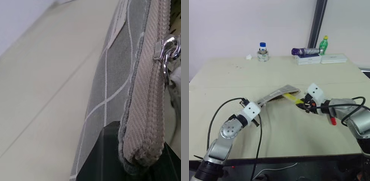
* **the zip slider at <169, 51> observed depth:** 7.3 centimeters
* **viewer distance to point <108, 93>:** 13.0 centimeters
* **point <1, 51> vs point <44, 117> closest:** point <44, 117>
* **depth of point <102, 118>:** 12.3 centimeters
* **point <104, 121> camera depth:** 12.1 centimeters
